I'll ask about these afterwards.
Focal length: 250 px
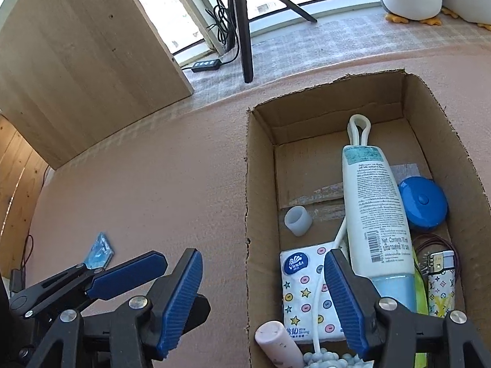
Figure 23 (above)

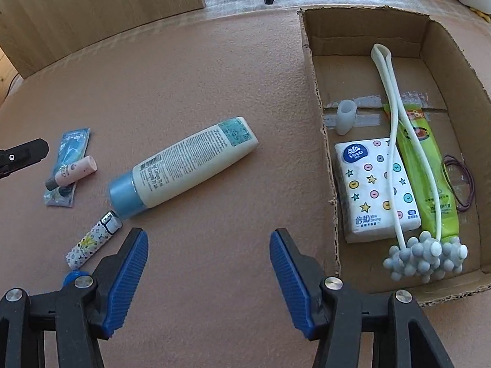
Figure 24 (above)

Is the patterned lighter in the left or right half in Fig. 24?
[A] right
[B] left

B

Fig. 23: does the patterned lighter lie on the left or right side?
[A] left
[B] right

B

